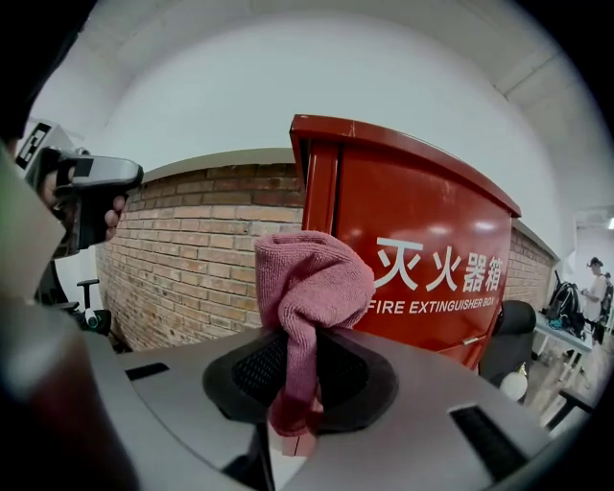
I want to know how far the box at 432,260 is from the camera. Relative to the camera, the box at 432,260 sits at a depth of 10.6 centimetres.
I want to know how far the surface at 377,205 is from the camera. Relative to the camera, the surface at 377,205 sits at a depth of 10.6 centimetres.
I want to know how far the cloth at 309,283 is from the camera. Relative to the camera, the cloth at 309,283 sits at a depth of 9.5 centimetres.
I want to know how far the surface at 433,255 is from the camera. Relative to the camera, the surface at 433,255 sits at a depth of 10.5 centimetres.
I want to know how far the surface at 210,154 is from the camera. Relative to the camera, the surface at 210,154 sits at a depth of 36.9 centimetres.
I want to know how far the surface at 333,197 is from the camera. Relative to the camera, the surface at 333,197 sits at a depth of 10.8 centimetres.
